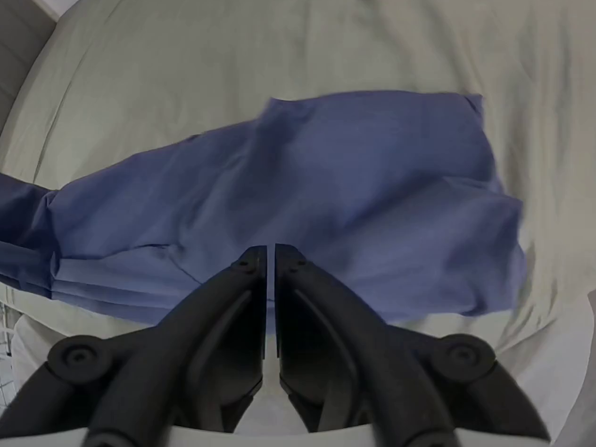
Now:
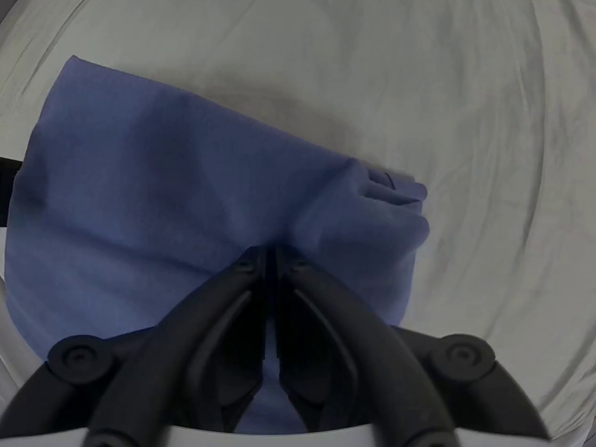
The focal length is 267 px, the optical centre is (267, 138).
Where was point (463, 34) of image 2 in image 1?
[243, 61]
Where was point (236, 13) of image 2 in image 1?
[130, 108]
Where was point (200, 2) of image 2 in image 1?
[113, 107]
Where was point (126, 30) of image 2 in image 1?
[81, 137]
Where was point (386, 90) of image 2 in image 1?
[196, 119]
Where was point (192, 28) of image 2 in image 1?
[111, 124]
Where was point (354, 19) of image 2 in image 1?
[182, 86]
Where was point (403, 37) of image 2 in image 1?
[206, 83]
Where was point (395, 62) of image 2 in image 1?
[201, 101]
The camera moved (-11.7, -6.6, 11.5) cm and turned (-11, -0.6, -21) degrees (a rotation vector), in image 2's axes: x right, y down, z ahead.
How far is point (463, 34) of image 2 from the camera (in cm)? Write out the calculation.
Match in image 1: (243, 61)
Lens distortion: too large to triangulate
Depth by eye: about 14.3 cm
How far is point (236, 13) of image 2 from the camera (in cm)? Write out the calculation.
Match in image 1: (130, 108)
Lens distortion: too large to triangulate
Depth by eye: about 18.8 cm
